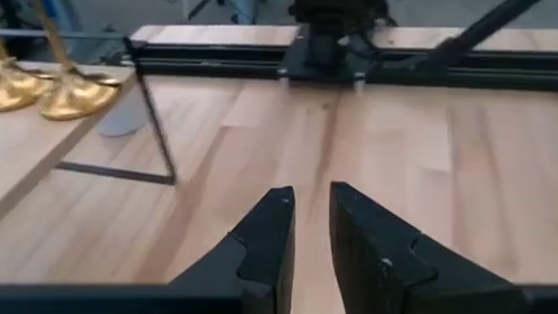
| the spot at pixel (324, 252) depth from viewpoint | 38.6 cm. |
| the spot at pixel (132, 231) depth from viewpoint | 42.9 cm. |
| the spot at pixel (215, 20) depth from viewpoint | 295.6 cm. |
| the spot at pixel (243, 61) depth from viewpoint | 65.0 cm. |
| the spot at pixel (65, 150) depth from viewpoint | 30.8 cm. |
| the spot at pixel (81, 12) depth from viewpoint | 329.5 cm. |
